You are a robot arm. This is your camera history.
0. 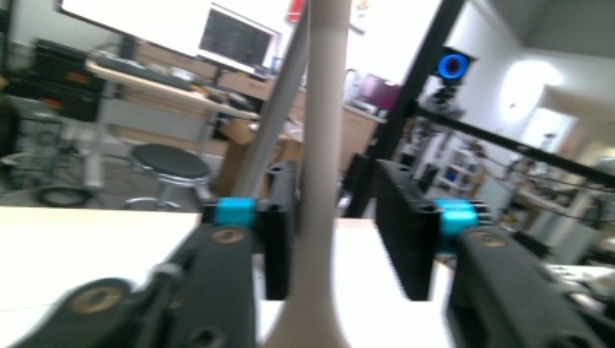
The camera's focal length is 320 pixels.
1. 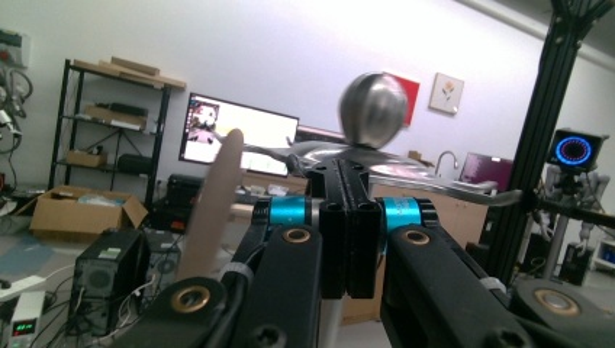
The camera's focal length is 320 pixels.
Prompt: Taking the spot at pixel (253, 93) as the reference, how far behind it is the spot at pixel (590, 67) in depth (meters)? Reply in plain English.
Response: In this image, the spot at pixel (590, 67) is behind the spot at pixel (253, 93) by roughly 1.09 metres.

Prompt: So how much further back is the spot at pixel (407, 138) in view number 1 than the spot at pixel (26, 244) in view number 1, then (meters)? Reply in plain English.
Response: With the spot at pixel (26, 244) in view number 1 set to zero depth, the spot at pixel (407, 138) in view number 1 sits at 1.46 metres.

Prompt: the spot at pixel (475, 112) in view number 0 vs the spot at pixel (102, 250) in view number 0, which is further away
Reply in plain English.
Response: Between the spot at pixel (475, 112) in view number 0 and the spot at pixel (102, 250) in view number 0, the greater distance from the camera belongs to the spot at pixel (475, 112) in view number 0.

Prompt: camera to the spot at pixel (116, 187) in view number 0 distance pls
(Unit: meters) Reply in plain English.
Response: Along the camera's viewing axis, the spot at pixel (116, 187) in view number 0 is 1.72 metres out.

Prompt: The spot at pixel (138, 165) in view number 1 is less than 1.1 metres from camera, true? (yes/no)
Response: no

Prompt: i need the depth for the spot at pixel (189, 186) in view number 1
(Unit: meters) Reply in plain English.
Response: Looking through the camera, the spot at pixel (189, 186) in view number 1 is about 2.67 metres away.

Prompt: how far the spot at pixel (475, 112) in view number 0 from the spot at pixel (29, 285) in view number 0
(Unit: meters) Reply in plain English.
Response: Between the spot at pixel (475, 112) in view number 0 and the spot at pixel (29, 285) in view number 0, the distance is 6.00 metres.

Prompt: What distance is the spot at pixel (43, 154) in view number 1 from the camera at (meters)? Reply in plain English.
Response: The depth of the spot at pixel (43, 154) in view number 1 is 2.49 metres.

